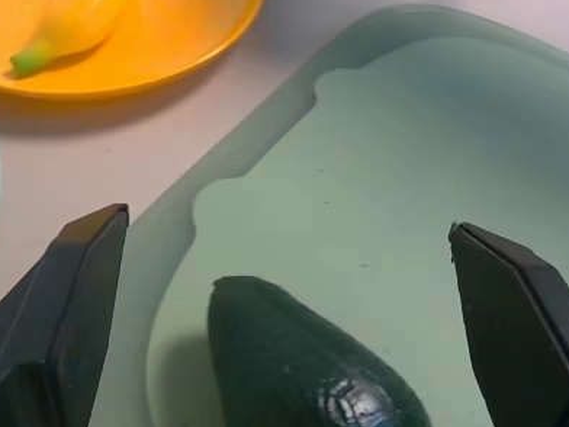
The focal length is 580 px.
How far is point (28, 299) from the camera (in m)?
0.090
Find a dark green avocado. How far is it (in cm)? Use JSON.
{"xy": [308, 397], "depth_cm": 15.1}
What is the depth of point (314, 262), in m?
0.249
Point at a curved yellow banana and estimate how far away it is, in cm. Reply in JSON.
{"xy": [86, 6], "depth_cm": 30.4}
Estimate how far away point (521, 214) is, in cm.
26.6
